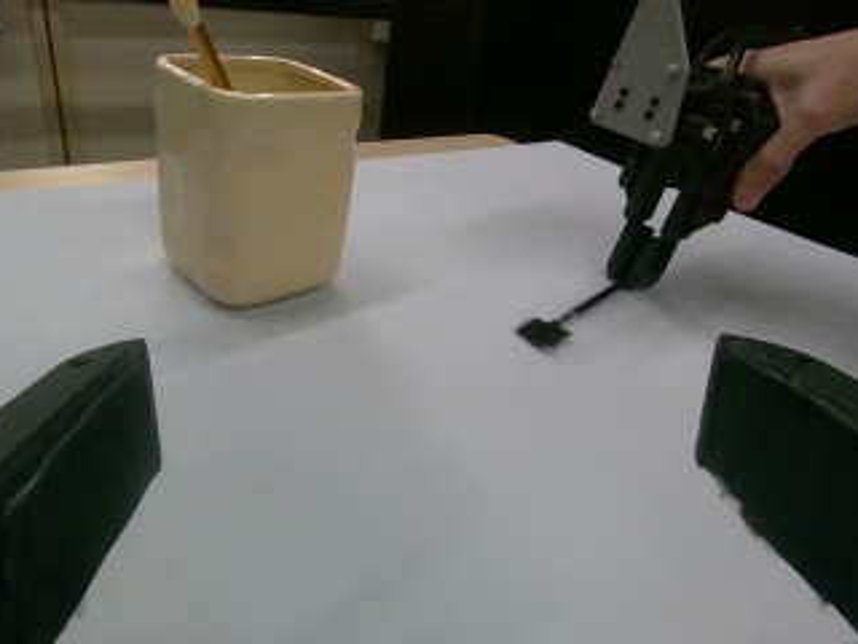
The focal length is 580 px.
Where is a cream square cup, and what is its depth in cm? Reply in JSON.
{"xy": [258, 140], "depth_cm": 25.4}
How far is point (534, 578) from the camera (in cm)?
19.6
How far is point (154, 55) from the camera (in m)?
1.40
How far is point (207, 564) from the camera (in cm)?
18.4
